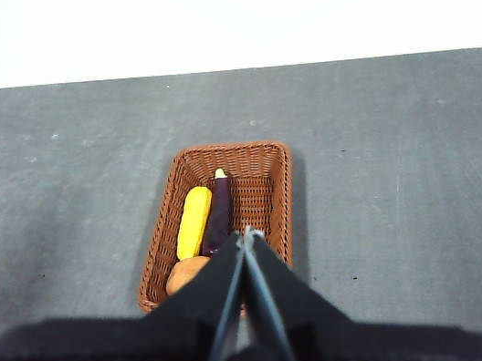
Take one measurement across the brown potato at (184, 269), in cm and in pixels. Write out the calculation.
True size ~ 5.7 cm
Opposite edges: (166, 288), (198, 256)
Apparent size = sqrt((198 - 166)**2 + (288 - 256)**2) = 45 px
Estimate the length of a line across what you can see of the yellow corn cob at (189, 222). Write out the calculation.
True size ~ 3.6 cm
Opposite edges: (180, 220), (205, 226)
Apparent size = sqrt((205 - 180)**2 + (226 - 220)**2) = 26 px
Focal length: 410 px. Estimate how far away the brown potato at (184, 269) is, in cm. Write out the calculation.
Depth = focal length * true size / apparent size = 410 * 5.7 / 45 = 51.9 cm
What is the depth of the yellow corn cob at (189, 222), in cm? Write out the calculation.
Depth = focal length * true size / apparent size = 410 * 3.6 / 26 = 56.8 cm
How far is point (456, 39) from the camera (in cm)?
83.8
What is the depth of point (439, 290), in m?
0.523
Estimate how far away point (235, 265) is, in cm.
10.4
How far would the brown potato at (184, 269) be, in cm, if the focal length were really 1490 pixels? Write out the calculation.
Depth = focal length * true size / apparent size = 1490 * 5.7 / 45 = 188.7 cm
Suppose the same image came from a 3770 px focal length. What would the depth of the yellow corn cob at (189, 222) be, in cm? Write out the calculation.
Depth = focal length * true size / apparent size = 3770 * 3.6 / 26 = 522.0 cm
